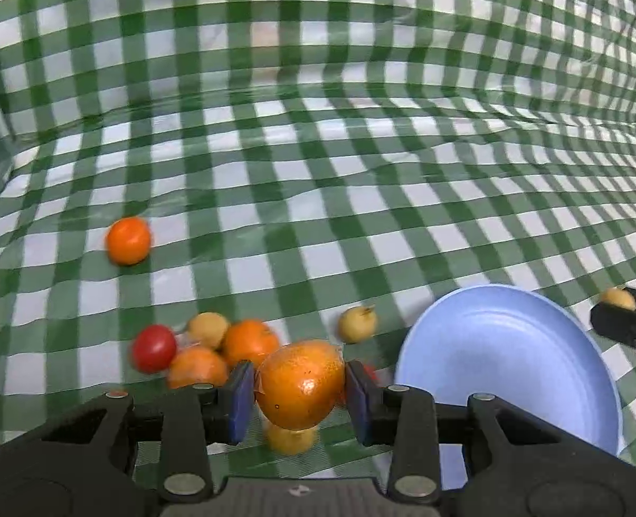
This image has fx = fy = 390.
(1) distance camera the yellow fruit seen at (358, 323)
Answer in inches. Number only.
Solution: 10.8
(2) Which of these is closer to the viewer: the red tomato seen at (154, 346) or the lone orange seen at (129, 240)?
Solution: red tomato
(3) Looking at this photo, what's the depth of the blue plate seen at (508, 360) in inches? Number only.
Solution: 11.0
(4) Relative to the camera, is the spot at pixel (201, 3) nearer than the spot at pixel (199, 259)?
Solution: no
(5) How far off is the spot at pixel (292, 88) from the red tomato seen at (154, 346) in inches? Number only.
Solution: 14.7
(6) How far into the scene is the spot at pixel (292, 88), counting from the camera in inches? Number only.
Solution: 18.7
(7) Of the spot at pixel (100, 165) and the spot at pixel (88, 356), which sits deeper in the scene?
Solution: spot at pixel (100, 165)
